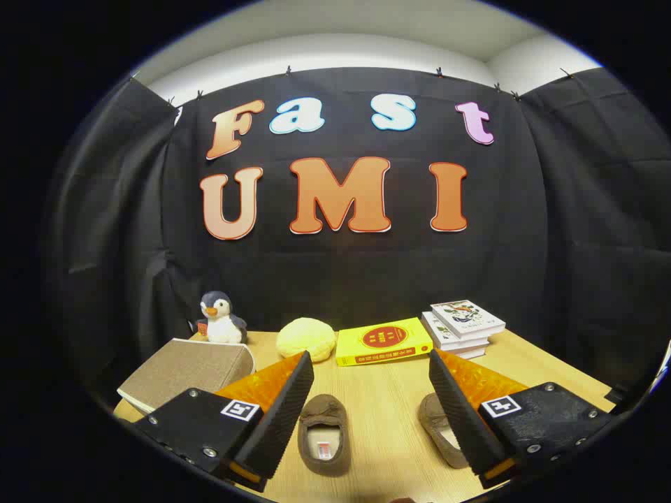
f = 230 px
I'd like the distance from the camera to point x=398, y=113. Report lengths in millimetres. About 792 millimetres
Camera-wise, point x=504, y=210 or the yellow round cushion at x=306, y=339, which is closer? The yellow round cushion at x=306, y=339
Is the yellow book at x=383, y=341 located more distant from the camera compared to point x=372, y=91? No
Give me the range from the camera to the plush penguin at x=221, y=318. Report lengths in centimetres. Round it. About 62 centimetres
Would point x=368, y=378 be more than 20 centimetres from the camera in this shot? Yes
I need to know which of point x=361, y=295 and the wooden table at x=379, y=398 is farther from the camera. Point x=361, y=295
